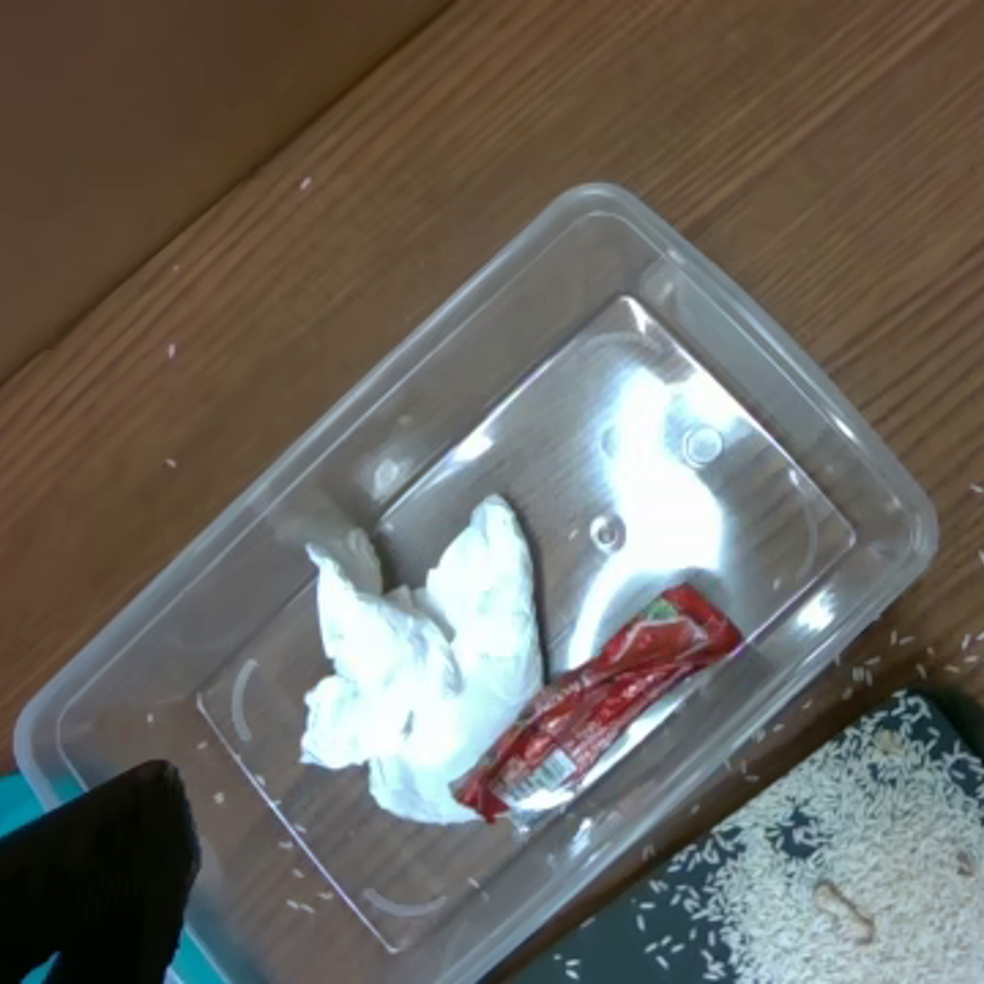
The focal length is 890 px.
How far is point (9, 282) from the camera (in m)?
0.41
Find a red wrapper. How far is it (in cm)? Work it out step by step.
Pixel: (679, 638)
Edges: (472, 808), (714, 607)
Apparent size = √((714 − 472)² + (808 − 607)²) = 315 px
Actual size ≈ 13.1 cm
Distance from the camera = focal length × actual size ÷ apparent size = 890 × 13.1 ÷ 315 = 37.0 cm
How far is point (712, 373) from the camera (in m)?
0.41
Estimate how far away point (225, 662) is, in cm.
42.7
